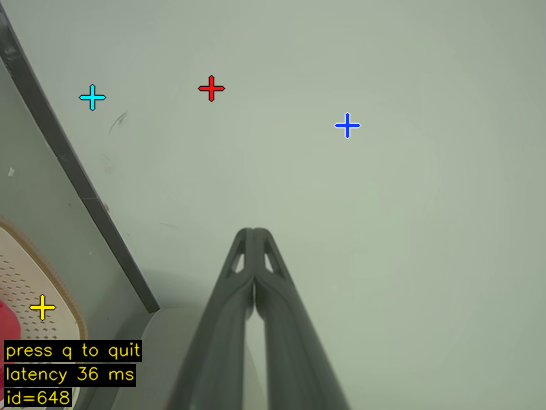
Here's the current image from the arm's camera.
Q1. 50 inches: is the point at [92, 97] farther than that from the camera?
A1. no

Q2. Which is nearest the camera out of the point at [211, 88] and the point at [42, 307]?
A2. the point at [42, 307]

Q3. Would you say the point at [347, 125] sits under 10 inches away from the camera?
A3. no

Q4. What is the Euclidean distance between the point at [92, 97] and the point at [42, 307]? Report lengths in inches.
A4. 14.7 inches

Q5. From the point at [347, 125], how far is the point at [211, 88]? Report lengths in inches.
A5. 9.9 inches

